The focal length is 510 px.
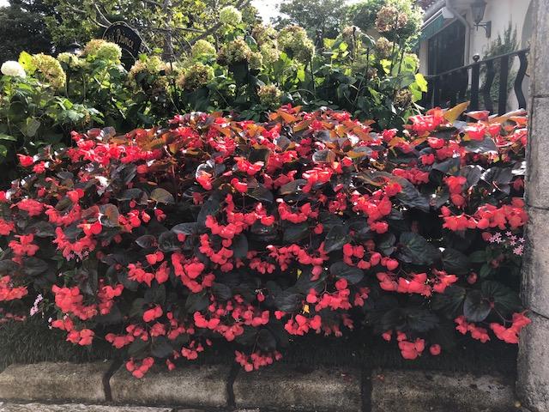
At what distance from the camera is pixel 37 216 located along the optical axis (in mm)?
2188

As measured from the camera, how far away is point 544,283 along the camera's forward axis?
1.73 meters

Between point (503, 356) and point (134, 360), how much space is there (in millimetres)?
1514

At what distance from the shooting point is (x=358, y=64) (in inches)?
133

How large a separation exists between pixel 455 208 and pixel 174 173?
1.14 m

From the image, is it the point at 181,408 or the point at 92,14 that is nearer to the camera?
the point at 181,408

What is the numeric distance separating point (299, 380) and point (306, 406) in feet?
0.33

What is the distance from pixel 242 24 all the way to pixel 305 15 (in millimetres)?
26570

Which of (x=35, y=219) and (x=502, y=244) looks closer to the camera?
(x=502, y=244)

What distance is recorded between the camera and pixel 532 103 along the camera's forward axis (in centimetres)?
169

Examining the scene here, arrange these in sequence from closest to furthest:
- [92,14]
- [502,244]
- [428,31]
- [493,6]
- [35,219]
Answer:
[502,244] < [35,219] < [92,14] < [493,6] < [428,31]

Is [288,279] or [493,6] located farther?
[493,6]

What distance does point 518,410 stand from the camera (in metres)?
1.87

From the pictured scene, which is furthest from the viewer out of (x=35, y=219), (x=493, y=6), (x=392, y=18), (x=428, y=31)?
(x=428, y=31)

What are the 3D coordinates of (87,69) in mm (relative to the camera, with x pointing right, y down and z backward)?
(-1189, -868, -3207)

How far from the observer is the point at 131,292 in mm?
2146

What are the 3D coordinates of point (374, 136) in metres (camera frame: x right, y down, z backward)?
(0.43, -0.30, -2.17)

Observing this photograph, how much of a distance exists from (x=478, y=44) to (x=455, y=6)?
45.4 inches

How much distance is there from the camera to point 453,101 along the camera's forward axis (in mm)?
5582

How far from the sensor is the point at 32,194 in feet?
7.31

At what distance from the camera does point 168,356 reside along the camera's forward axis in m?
2.20

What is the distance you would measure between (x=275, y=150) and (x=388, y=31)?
1783 millimetres

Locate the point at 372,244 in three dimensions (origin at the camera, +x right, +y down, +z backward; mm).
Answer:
(353, 137, -1819)
